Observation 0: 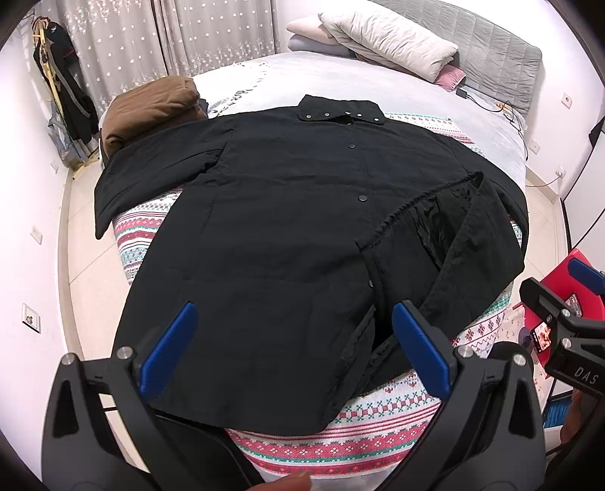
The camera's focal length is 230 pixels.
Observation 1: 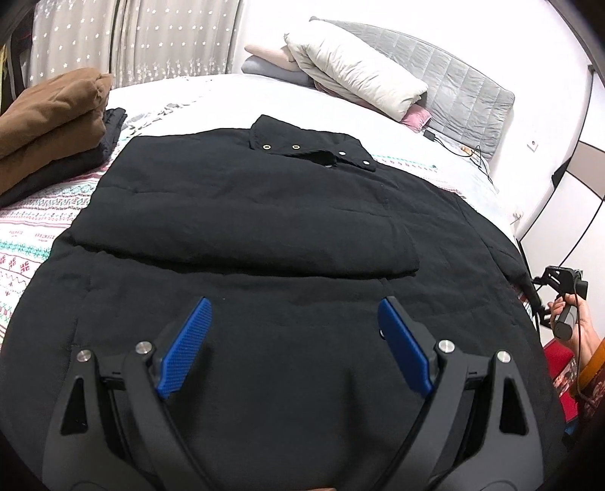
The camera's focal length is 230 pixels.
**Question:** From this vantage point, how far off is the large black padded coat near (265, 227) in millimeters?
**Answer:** about 192 mm

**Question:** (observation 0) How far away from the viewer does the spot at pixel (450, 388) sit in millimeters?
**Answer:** about 52 mm

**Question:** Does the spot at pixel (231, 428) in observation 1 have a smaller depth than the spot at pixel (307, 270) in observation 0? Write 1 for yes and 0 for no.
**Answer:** 1

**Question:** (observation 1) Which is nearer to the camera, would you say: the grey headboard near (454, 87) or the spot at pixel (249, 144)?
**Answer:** the spot at pixel (249, 144)

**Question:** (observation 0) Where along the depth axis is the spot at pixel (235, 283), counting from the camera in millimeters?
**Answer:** about 266 mm

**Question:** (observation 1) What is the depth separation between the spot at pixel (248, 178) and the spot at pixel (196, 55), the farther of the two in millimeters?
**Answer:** about 1305 mm

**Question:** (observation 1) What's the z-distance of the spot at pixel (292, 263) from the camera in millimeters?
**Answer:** about 183 mm

